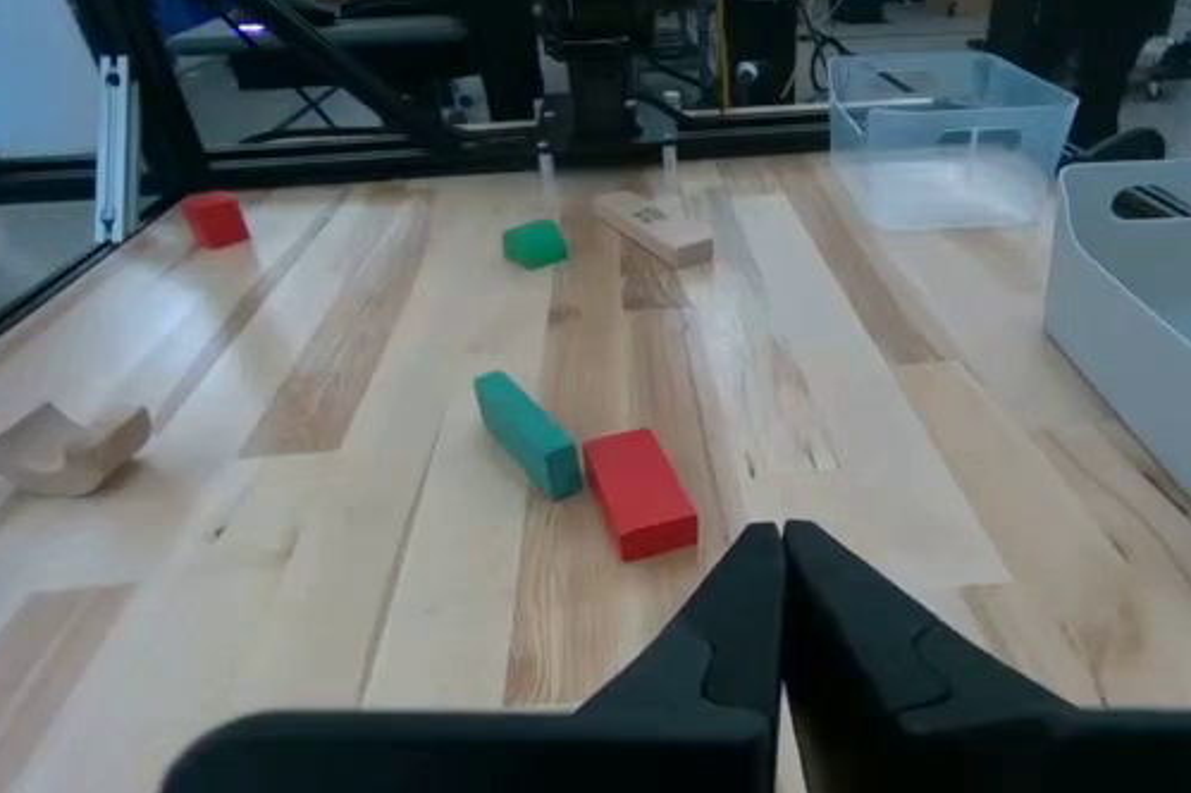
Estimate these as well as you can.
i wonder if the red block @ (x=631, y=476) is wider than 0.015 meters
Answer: yep
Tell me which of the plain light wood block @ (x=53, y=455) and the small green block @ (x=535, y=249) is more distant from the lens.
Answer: the small green block
